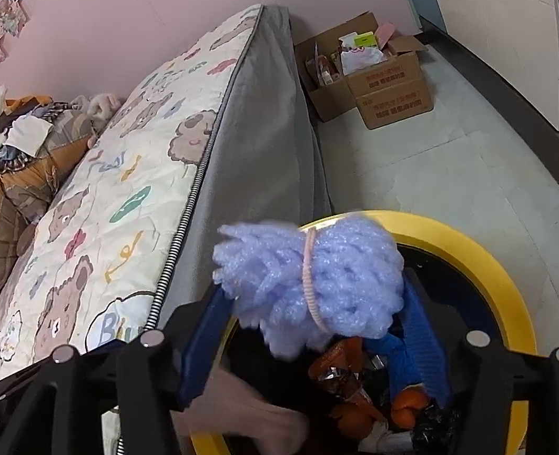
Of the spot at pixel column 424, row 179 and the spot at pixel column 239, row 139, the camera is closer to the spot at pixel column 239, row 139.
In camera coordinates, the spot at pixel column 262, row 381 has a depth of 0.310 m.
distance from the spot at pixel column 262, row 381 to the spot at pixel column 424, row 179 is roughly 0.835 m
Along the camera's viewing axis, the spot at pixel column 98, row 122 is 1.496 m out.
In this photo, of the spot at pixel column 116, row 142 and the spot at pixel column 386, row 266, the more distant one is the spot at pixel column 116, row 142.
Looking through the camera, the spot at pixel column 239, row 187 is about 0.478 m away.
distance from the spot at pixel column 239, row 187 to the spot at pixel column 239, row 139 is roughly 0.119 m
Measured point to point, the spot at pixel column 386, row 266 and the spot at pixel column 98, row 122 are 1.825 m apart.
